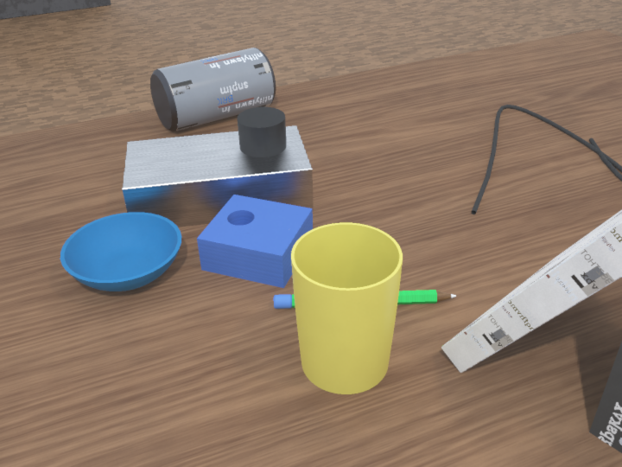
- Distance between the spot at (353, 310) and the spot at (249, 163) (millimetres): 234
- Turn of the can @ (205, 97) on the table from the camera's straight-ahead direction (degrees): 59
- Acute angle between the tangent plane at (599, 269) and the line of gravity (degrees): 0
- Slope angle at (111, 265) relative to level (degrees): 0
